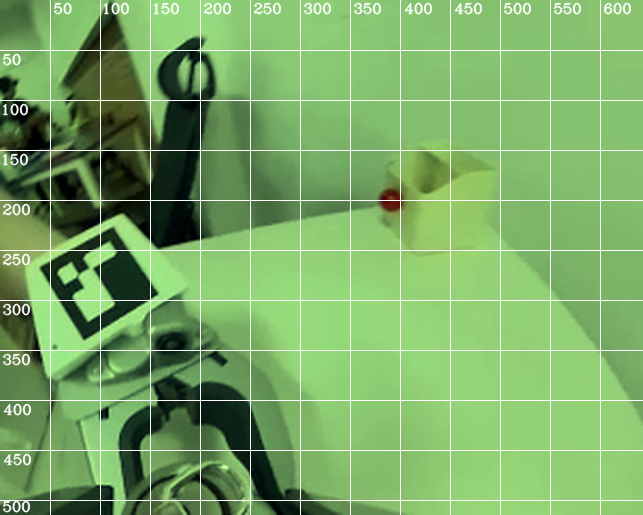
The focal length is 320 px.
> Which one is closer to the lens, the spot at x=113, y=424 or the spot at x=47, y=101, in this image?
Pretty sure it's the spot at x=113, y=424.
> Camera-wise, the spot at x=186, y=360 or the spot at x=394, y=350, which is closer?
The closer one is the spot at x=186, y=360.
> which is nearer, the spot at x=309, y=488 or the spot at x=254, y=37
The spot at x=309, y=488 is closest.
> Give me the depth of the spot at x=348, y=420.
The camera is 267mm from the spot at x=348, y=420.
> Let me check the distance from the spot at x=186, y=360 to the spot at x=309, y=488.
My estimate is 151mm.
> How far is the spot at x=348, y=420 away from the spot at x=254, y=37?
That's roughly 1086mm.
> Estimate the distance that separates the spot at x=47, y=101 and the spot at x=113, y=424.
4876mm or so.
